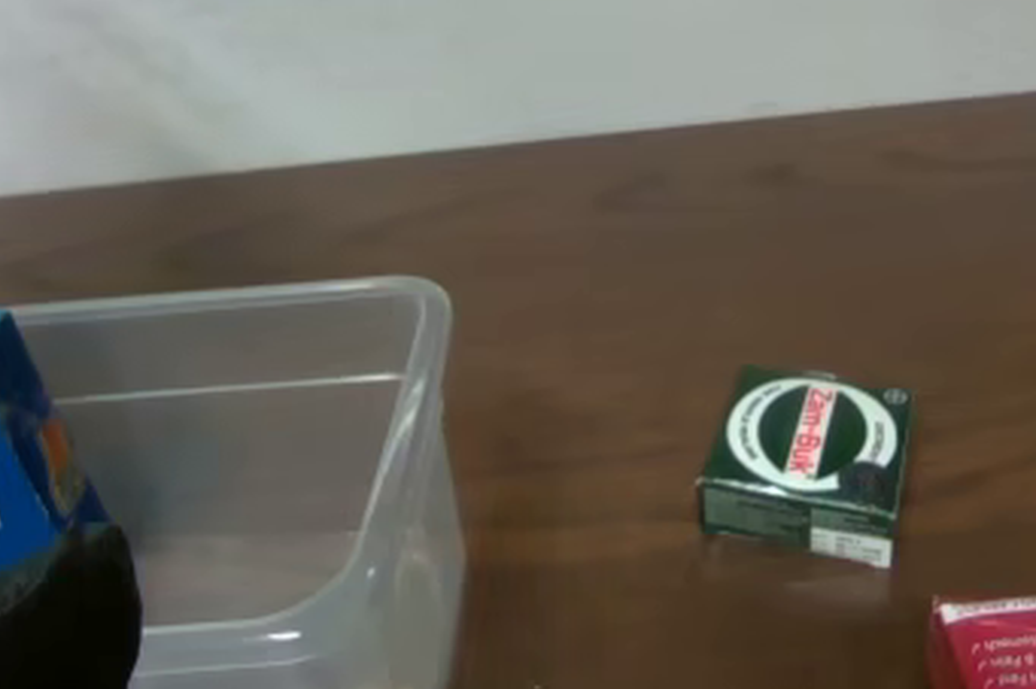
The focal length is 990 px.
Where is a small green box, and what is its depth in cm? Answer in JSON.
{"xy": [809, 450], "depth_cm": 32.1}
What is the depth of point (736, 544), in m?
0.319
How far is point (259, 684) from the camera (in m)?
0.191
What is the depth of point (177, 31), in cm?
56.8
